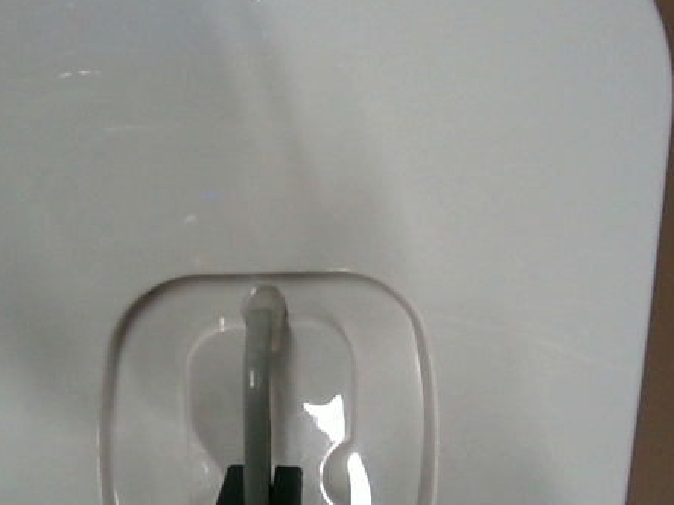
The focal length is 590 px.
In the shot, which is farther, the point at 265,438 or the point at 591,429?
the point at 591,429

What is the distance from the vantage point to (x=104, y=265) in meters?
0.169

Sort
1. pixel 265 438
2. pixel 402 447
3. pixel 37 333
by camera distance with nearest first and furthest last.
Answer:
1. pixel 265 438
2. pixel 37 333
3. pixel 402 447

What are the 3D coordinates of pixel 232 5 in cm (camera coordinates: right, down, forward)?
(-2.8, -6.6, 16.2)

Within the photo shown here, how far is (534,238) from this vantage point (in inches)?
7.31

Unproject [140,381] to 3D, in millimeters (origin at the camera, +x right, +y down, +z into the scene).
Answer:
(-61, 40, 177)

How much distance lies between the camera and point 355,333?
0.605ft

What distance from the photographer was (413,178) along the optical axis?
179mm

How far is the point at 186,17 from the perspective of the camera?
161 mm

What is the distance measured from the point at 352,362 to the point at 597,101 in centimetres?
10.6

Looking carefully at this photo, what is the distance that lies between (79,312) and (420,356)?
0.345 ft

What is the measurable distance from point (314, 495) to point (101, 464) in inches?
2.69

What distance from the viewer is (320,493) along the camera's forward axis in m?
0.185

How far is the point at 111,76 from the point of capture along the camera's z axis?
0.161 m

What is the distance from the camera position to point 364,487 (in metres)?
0.188

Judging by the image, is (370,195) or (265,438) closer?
(265,438)

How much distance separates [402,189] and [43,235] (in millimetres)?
105

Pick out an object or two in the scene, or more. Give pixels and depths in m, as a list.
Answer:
- recessed handle (260,390): 0.148 m
